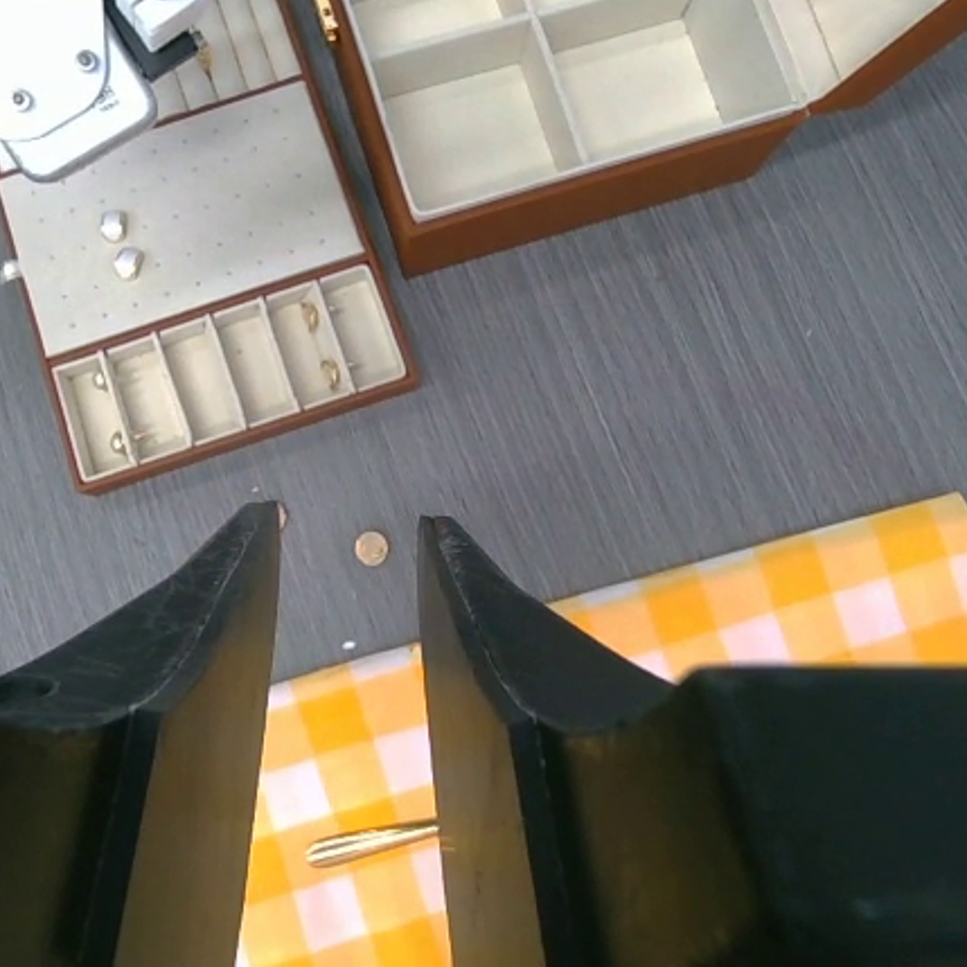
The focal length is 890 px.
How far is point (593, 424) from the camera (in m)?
0.399
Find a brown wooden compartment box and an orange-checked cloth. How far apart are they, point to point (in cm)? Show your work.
Brown wooden compartment box: at (253, 330), depth: about 39.8 cm
Orange-checked cloth: at (929, 582), depth: about 37.8 cm
Difference across the image: about 31.4 cm
Depth difference = 39.8 - 37.8 = 2.0 cm
Total distance = sqrt(difference across the image^2 + depth difference^2) = sqrt(31.4^2 + 2.0^2) = 31.5 cm
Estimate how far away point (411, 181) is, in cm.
41.2
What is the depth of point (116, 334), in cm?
38.7
